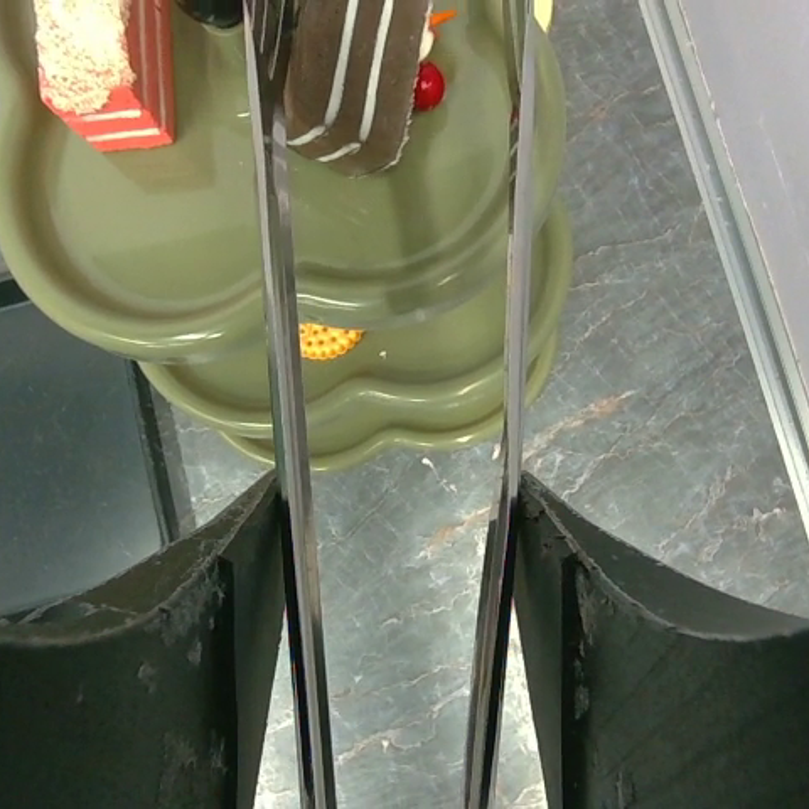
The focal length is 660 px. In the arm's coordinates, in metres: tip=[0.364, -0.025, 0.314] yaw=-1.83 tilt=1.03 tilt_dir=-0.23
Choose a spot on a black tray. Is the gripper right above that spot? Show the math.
Black tray: pixel (22, 489)
Going straight down, the gripper lands at: (422, 495)
Error right in the picture ≈ -0.279 m
Error up in the picture ≈ 0.007 m
Picture right, in the arm's axes = (cos(yaw), sin(yaw)) = (cos(-1.83), sin(-1.83)) = (-0.256, -0.967)
Picture up, in the arm's axes = (-sin(yaw), cos(yaw)) = (0.967, -0.256)
Move = error right · picture right + error up · picture up = -0.279 · (-0.256, -0.967) + 0.007 · (0.967, -0.256) = (0.078, 0.268) m
Target = tip + move = (0.364, -0.025) + (0.078, 0.268) = (0.442, 0.243) m
Length of the move = √(0.078² + 0.268²) = 0.279 m
Lined up (within 0.02 m)? 0.279 ≥ 0.02, so no
